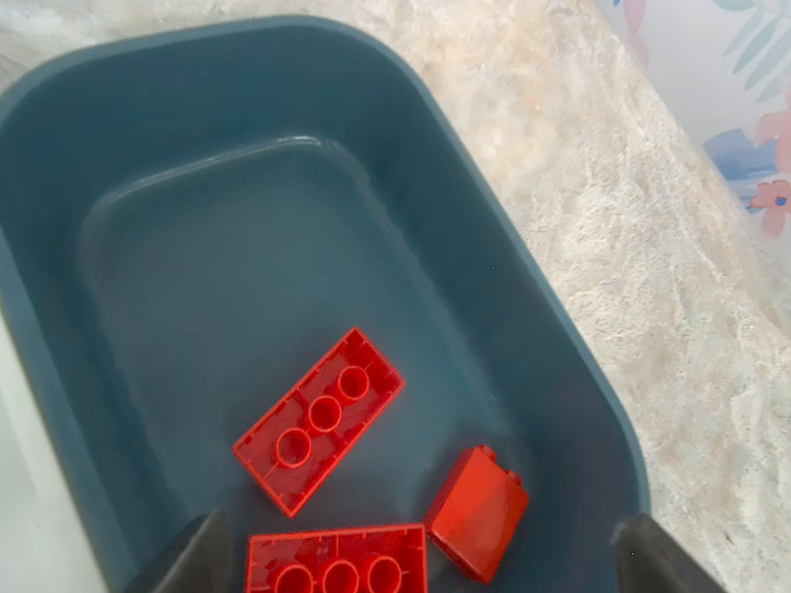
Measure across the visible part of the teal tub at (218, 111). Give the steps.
True size ≈ 16.6 cm
Edge pixels: (64, 467), (547, 284)
Size in pixels = √((547 - 64)² + (467 - 284)²) = 517 px
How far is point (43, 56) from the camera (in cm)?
23.1
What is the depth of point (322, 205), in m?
0.249
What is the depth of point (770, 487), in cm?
29.2
